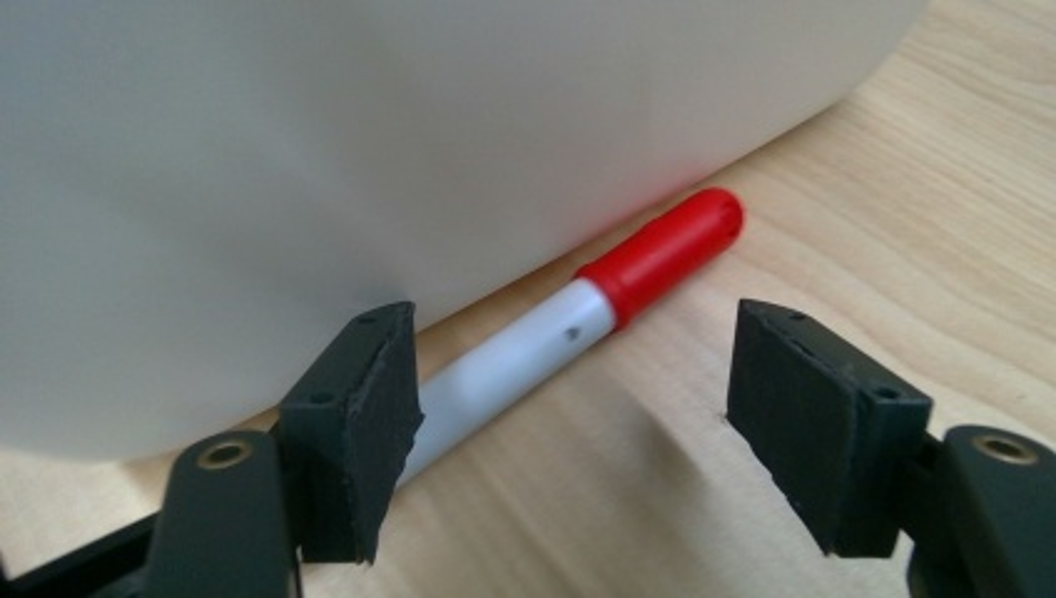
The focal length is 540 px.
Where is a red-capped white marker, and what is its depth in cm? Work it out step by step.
Location: (676, 242)
Endpoints: (543, 305), (577, 353)
Span in the image = √((577 − 543)² + (353 − 305)²) = 59 px
True span ≈ 1.3 cm
Distance = focal length × true span / span in the image = 540 × 1.3 / 59 = 11.9 cm
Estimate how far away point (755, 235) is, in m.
0.14
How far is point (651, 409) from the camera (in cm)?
12.2
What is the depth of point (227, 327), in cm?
8.2
